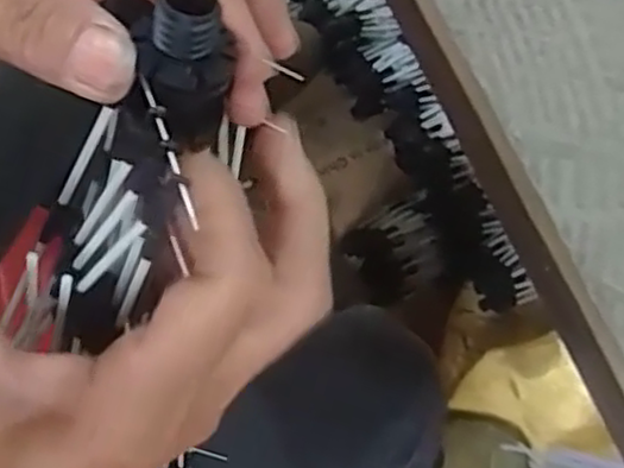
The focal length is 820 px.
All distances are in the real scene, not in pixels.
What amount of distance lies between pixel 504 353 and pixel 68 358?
0.675m

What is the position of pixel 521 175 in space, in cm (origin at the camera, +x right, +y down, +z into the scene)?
(7.3, -2.1, 29.4)

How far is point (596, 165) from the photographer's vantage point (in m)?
0.293

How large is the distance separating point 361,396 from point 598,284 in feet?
0.659

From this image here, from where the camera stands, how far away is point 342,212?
0.989m

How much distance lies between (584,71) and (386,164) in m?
0.675

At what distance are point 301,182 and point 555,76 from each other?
0.138 metres

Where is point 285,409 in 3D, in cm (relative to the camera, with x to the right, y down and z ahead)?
(-1.5, 9.5, 44.8)

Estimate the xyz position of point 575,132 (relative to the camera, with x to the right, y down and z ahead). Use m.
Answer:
(0.093, -0.036, 0.297)

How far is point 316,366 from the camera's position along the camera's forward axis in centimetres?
46.1

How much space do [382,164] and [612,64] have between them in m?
0.675

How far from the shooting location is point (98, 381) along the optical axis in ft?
0.597

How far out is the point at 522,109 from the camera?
0.975 feet

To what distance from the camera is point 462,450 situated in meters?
0.849

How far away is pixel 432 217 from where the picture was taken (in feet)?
2.962

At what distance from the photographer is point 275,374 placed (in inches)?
17.88

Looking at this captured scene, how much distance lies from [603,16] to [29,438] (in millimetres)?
248

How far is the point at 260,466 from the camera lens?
441mm
